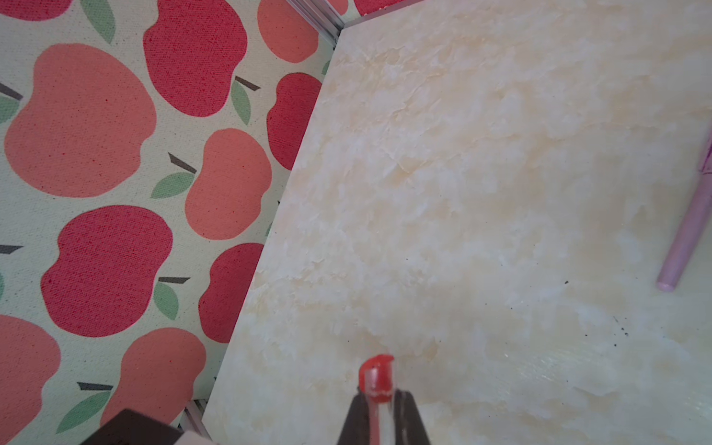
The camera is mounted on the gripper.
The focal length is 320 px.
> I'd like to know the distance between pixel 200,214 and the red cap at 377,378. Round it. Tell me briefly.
Around 22 in, point to point.
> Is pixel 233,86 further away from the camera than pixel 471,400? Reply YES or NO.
YES
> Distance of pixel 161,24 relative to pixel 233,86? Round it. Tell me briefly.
I'd say 5 in.
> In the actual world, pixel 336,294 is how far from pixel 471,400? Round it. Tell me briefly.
Approximately 8 in.
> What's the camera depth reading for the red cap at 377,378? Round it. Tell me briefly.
Maybe 4 in.
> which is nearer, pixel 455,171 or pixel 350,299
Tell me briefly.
Pixel 455,171, it seems.
